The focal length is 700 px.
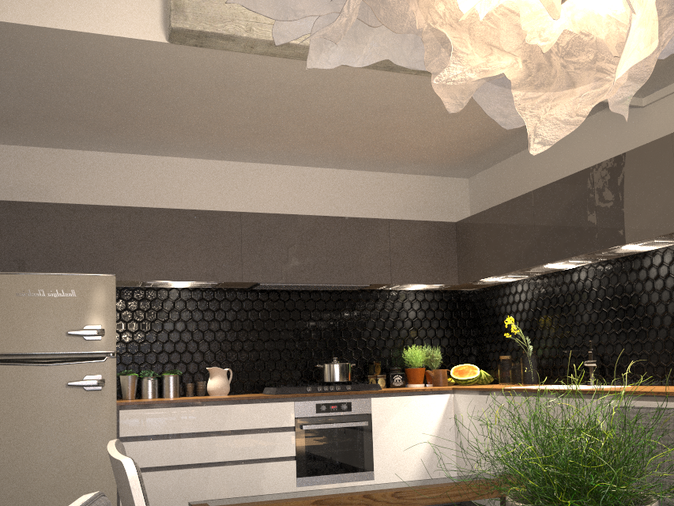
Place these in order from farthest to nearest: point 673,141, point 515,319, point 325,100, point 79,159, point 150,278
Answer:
1. point 515,319
2. point 79,159
3. point 150,278
4. point 325,100
5. point 673,141

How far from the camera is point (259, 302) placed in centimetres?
549

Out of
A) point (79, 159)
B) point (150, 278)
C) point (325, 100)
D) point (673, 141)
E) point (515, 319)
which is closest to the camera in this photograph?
point (673, 141)

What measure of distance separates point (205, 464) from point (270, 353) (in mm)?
1134

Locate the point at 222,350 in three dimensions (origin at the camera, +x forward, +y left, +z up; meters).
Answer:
(5.32, 0.88, -0.75)

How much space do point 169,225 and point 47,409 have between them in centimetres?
152

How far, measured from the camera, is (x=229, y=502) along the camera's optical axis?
1.76 m

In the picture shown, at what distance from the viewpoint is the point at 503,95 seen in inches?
68.0

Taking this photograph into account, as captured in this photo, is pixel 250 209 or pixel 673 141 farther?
pixel 250 209

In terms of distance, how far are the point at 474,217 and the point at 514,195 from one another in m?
0.41

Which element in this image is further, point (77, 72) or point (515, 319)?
point (515, 319)

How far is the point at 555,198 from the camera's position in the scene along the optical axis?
4666 millimetres

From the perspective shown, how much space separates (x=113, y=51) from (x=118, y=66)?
169 millimetres

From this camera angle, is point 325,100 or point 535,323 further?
point 535,323

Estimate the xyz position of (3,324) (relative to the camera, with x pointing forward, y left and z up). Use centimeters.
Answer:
(419, 202, -43)

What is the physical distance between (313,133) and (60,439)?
2.64 meters

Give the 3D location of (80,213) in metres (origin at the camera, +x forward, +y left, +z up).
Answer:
(4.80, 1.76, 0.27)

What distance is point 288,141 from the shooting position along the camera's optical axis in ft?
17.0

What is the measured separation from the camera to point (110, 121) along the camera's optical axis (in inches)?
184

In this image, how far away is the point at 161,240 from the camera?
497 centimetres

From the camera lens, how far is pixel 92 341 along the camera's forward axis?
4351mm

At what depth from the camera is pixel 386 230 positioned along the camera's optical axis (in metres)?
5.61

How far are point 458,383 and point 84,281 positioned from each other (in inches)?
118
